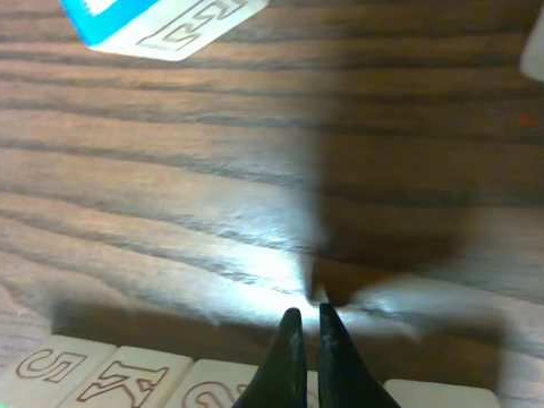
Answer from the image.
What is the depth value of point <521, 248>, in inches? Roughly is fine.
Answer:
3 in
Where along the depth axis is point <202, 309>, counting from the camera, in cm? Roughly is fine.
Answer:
12 cm
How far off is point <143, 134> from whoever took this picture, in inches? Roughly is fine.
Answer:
4 in
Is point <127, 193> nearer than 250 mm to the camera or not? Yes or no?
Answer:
Yes
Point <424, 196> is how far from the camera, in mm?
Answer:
88 mm
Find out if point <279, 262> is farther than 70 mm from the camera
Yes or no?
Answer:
Yes
